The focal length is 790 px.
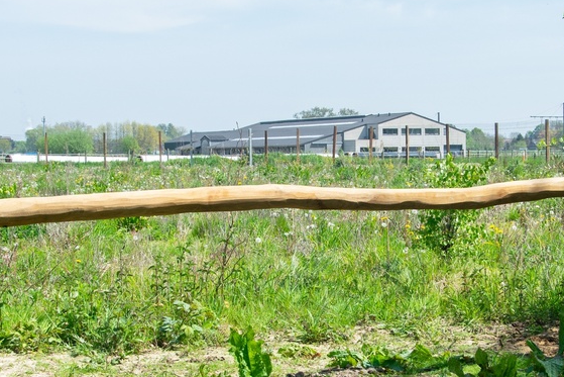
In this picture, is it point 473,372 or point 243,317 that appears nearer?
point 473,372

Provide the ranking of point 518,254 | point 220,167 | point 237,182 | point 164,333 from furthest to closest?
point 220,167 → point 237,182 → point 518,254 → point 164,333

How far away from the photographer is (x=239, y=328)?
550 cm

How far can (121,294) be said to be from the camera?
5822 mm

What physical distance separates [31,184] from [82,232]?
6033 millimetres

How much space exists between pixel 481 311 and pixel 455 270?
0.94 m

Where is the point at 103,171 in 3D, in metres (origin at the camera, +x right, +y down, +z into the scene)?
(-4.28, -0.40, 19.43)

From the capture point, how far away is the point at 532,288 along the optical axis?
6010 millimetres

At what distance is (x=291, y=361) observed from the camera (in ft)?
16.0

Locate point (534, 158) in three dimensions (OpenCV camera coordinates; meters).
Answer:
(9.20, -1.11, 28.51)

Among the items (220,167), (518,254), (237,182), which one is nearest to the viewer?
(518,254)

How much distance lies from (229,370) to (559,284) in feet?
9.36

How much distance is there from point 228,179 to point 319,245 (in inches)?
203

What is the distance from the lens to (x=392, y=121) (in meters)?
67.6

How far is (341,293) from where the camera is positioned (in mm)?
6045

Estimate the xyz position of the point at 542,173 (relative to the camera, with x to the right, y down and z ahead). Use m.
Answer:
(5.05, -0.30, 15.14)

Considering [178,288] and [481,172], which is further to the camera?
[481,172]

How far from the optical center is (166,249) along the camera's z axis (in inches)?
301

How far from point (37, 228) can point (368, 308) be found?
4.26 metres

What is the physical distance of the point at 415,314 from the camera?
18.9 feet

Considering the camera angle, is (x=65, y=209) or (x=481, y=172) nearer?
(x=65, y=209)

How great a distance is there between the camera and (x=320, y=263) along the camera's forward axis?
22.1ft

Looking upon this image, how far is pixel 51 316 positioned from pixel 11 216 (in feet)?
6.23
